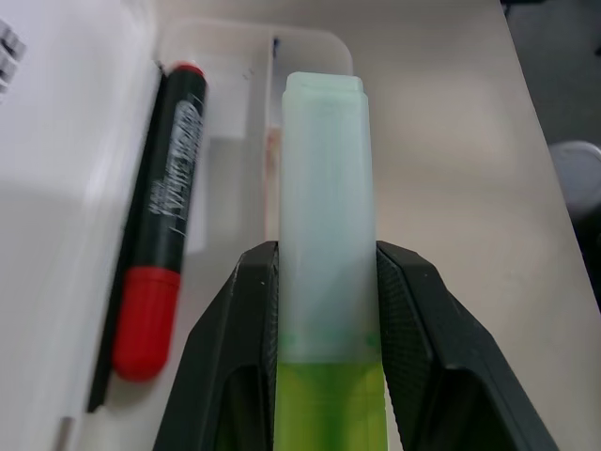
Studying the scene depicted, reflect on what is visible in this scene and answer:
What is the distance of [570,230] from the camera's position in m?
0.162

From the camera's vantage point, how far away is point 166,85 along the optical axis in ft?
0.464

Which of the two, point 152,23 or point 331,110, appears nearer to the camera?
point 331,110

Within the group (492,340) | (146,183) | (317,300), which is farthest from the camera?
(146,183)

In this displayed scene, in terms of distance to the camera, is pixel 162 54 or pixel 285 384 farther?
pixel 162 54

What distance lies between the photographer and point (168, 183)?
125 millimetres

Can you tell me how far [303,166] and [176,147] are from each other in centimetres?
5.9

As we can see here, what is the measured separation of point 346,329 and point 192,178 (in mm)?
81

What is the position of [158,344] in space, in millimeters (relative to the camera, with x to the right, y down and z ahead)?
(-42, 35, 109)

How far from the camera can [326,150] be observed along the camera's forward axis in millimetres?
96

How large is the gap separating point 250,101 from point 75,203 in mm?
85

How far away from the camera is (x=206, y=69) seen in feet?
0.536

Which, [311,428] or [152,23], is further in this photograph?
[152,23]

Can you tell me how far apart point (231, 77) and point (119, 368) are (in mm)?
124

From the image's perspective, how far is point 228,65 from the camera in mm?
166

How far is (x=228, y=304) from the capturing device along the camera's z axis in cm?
6.6

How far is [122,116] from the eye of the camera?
0.129m

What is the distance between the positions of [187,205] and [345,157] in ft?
0.201

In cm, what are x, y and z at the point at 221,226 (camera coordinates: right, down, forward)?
(-2.9, 0.0, 13.8)

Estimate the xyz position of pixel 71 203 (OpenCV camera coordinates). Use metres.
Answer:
(-0.065, -0.007, 0.105)

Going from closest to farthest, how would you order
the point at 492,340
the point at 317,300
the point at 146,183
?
the point at 492,340
the point at 317,300
the point at 146,183

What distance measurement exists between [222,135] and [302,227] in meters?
0.081

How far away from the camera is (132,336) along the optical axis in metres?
0.106
